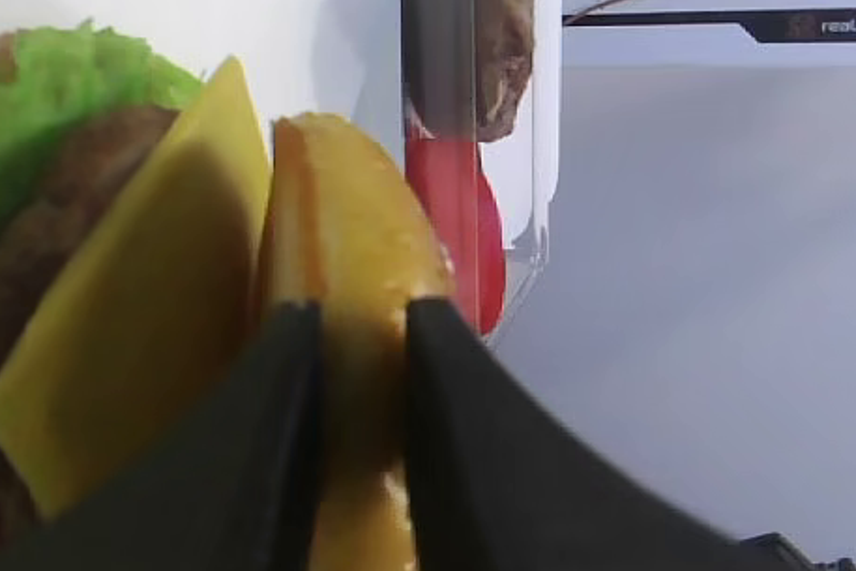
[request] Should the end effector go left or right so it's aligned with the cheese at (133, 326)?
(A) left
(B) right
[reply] A
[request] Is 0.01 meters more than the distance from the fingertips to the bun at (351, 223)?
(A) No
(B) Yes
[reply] A
